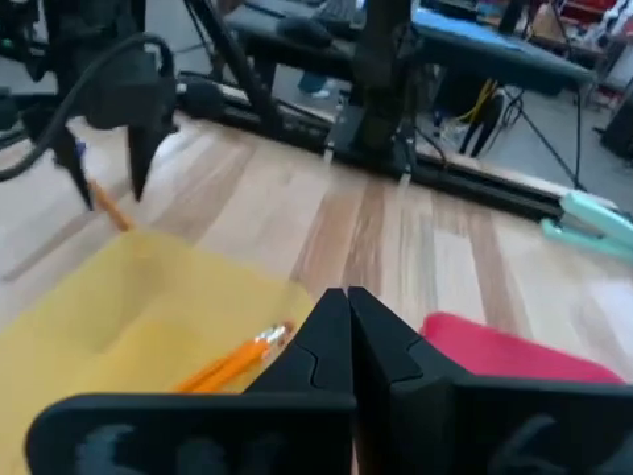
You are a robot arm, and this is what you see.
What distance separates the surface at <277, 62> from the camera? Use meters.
0.904

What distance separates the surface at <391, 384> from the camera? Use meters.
0.065

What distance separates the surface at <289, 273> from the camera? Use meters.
0.368

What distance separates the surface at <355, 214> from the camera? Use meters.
0.482

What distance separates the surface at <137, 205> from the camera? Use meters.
0.395

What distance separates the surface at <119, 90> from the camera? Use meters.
0.261

